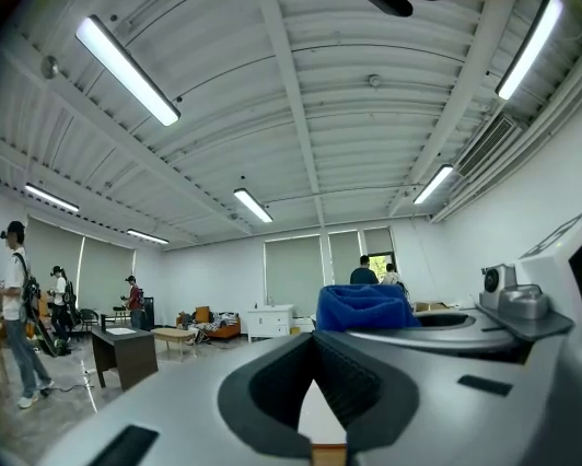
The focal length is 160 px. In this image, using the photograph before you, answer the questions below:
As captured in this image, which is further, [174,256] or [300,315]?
[174,256]

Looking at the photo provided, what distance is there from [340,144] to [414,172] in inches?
55.56

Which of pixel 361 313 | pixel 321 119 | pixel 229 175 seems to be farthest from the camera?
pixel 229 175

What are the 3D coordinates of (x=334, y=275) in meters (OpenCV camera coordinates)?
(1.063, 1.041, 3.907)

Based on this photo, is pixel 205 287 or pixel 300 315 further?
pixel 205 287

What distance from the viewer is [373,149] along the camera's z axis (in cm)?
205.2

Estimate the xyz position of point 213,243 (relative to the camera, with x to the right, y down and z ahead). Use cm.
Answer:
(-223.8, 27.1, 464.9)

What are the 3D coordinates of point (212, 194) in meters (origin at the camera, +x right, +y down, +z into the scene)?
(-1.390, -0.702, 2.849)

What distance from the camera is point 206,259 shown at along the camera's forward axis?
4.535 meters

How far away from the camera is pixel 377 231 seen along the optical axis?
395.5cm

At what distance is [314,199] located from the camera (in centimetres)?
303.9

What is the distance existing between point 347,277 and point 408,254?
1669mm

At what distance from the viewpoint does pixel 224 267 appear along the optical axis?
4368mm

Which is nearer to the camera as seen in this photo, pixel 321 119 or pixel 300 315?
pixel 321 119

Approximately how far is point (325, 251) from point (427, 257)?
2.645m

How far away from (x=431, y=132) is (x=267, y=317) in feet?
14.355

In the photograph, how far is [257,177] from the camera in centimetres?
258.3

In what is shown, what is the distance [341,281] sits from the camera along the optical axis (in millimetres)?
3828

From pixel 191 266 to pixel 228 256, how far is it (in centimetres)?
125.8

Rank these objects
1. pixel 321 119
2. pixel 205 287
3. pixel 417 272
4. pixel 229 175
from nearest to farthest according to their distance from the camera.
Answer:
1. pixel 321 119
2. pixel 229 175
3. pixel 417 272
4. pixel 205 287

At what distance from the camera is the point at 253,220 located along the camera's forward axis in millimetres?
4044

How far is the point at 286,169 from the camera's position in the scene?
7.993ft

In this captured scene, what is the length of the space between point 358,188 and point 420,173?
1.072 m
